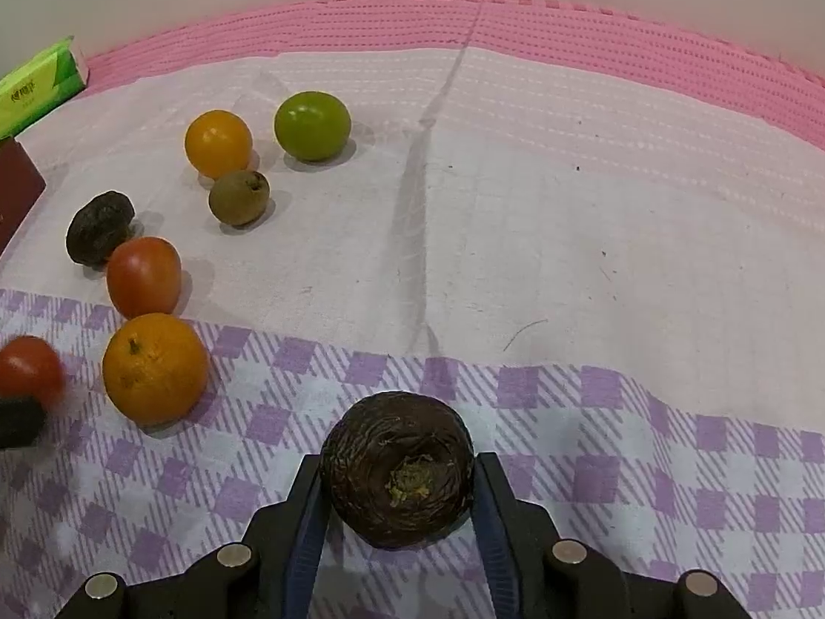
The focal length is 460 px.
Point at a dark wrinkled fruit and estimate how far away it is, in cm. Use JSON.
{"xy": [399, 457], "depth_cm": 11.0}
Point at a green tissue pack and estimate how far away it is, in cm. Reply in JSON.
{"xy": [52, 75], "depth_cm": 31.5}
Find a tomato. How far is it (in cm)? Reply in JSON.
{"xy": [143, 273], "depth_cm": 15.0}
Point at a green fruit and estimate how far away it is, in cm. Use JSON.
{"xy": [312, 122], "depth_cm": 18.9}
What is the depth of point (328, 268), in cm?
17.3
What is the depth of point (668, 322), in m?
0.15
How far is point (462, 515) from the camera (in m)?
0.12
